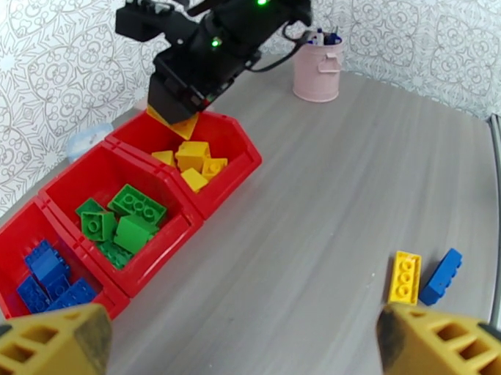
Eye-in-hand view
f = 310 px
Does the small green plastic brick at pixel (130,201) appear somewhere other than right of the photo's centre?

yes

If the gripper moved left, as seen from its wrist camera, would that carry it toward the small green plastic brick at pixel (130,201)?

yes

